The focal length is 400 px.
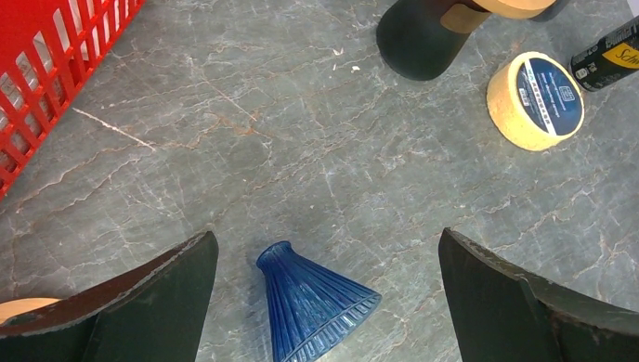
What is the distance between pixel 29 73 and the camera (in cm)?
23.6

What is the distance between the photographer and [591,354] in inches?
2.40

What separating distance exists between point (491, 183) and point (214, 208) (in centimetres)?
29.0

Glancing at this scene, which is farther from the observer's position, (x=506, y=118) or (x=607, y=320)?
(x=506, y=118)

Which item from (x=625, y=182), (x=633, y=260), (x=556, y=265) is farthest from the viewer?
(x=625, y=182)

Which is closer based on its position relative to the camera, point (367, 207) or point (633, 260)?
point (367, 207)

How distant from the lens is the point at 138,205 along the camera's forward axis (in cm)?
31.7

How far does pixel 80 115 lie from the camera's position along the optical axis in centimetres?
32.3

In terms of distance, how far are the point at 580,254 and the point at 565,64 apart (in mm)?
254

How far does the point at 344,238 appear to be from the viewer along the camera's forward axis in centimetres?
36.0

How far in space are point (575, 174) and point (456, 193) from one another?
17.8cm

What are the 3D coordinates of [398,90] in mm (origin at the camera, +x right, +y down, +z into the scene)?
(84, -96, 424)

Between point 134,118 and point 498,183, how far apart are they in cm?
36.4

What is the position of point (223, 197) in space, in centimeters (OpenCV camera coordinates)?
(-8.0, 1.4, 33.8)

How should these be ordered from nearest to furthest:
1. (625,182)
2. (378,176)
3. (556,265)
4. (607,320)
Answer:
(607,320), (378,176), (556,265), (625,182)

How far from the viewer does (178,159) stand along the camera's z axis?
336 millimetres

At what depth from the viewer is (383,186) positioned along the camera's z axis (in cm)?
38.7

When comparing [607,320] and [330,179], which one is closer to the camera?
[607,320]

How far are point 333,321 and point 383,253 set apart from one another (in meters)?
0.110

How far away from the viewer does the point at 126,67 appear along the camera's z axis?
34.5 centimetres

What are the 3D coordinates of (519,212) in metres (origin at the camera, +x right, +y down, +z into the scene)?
(0.219, 0.034, 0.428)

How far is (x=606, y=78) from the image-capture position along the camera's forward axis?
48.3cm

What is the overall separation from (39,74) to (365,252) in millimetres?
272
